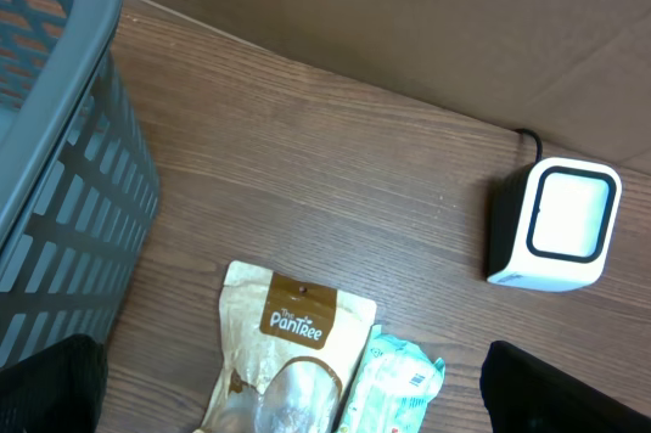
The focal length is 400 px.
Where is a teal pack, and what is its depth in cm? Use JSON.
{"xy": [399, 380], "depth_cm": 37.3}
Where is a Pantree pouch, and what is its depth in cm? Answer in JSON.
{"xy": [296, 322], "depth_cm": 36.8}
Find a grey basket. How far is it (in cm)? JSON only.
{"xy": [31, 181], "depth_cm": 14.9}
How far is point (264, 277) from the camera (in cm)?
39.0
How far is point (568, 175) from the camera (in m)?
0.357
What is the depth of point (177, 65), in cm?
45.4
